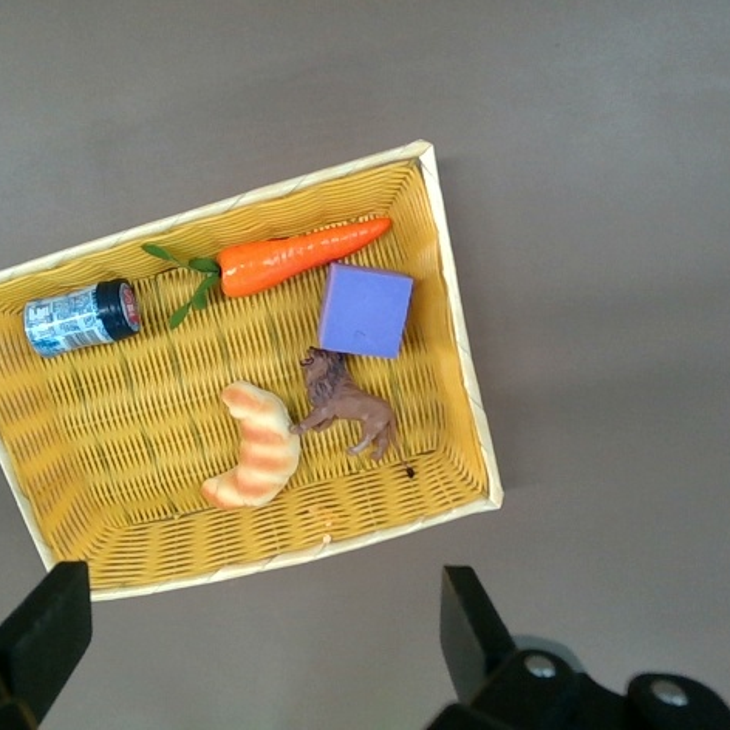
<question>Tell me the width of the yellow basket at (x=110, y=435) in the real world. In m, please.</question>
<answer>0.383 metres</answer>
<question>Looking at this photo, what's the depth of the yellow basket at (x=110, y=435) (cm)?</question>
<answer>53.2 centimetres</answer>
